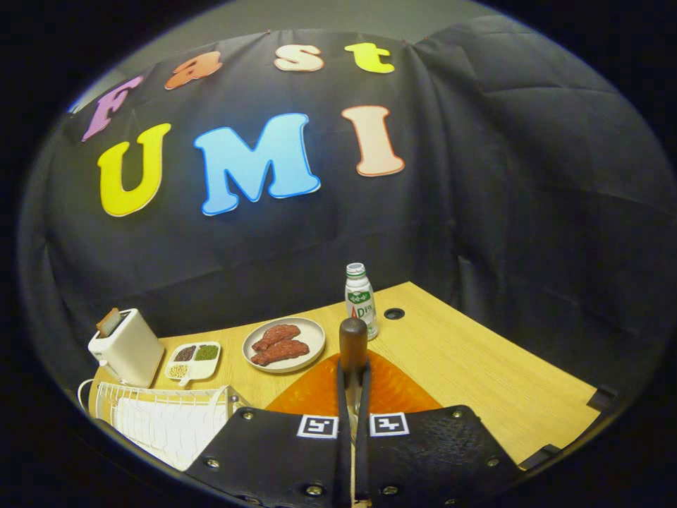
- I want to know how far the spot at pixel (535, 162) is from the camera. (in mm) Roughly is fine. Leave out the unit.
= 427
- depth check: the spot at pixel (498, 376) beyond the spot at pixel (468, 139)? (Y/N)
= N
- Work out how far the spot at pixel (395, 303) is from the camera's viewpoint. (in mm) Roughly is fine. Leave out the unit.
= 654
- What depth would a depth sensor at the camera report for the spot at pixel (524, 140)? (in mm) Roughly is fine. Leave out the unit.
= 432
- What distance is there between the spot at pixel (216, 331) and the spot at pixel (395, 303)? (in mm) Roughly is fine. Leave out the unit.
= 562
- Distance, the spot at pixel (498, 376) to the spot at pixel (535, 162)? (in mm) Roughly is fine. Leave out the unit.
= 645
